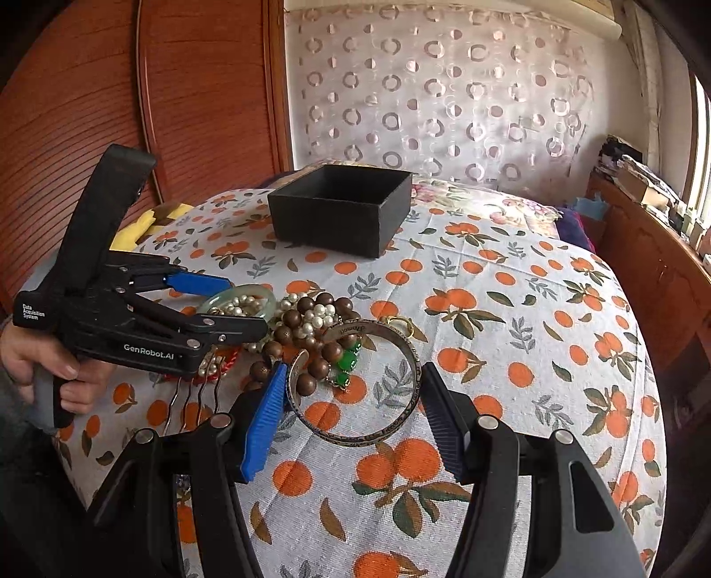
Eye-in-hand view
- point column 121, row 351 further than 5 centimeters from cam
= yep
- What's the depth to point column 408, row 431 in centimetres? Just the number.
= 14.0
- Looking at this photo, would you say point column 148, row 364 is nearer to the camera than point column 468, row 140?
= yep
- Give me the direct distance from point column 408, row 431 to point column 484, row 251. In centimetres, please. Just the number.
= 21.6
